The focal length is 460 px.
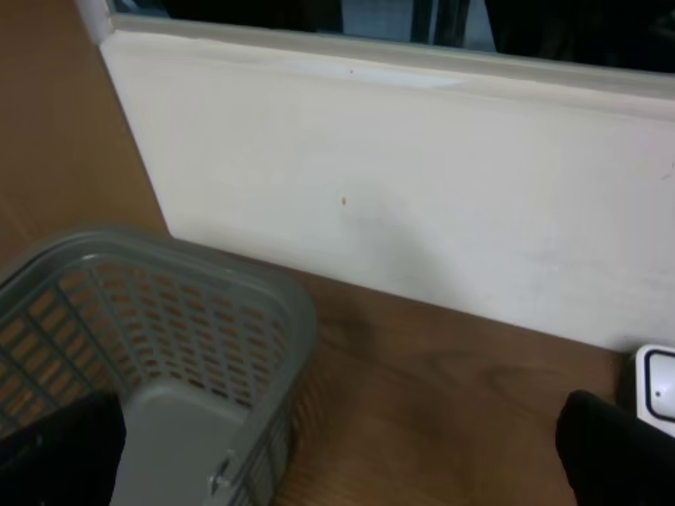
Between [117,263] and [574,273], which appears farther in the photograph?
[574,273]

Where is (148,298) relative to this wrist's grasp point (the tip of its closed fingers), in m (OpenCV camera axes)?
(-0.208, 0.017, 0.407)

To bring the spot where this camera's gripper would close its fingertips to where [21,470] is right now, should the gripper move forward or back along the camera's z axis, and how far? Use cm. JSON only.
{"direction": "back", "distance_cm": 2.8}

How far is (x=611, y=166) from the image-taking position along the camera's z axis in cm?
49.2

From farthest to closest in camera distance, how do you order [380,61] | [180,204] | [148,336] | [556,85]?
[180,204], [148,336], [380,61], [556,85]

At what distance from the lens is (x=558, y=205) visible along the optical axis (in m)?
0.55

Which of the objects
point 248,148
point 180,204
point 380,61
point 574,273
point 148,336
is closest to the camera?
point 380,61

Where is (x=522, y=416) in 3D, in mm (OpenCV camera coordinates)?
(245, 217, 603)

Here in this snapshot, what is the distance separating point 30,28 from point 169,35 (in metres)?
0.15

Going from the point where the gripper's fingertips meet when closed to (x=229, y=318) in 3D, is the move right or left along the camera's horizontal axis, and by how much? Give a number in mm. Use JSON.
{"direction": "left", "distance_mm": 110}

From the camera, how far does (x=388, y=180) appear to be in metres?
0.61

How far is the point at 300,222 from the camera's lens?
0.72 m

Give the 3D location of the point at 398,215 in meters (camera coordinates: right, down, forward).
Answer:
(0.086, -0.052, 0.642)

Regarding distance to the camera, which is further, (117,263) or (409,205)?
(409,205)

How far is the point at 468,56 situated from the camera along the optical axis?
503mm

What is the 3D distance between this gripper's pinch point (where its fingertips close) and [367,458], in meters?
0.53

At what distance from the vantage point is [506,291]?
668 mm

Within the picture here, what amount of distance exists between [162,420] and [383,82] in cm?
50.3

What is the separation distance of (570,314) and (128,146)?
704 millimetres

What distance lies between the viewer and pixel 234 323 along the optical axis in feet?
1.51

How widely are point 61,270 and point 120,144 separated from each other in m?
0.29

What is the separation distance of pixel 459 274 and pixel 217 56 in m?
0.45

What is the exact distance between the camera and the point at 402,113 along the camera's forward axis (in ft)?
1.75

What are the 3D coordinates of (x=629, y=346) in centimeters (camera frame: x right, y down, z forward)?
(42.2, 13.5, 65.5)

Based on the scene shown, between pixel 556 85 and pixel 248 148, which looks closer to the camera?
pixel 556 85

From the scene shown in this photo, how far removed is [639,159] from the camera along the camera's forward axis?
0.47 metres

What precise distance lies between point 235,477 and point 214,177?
1.701 feet
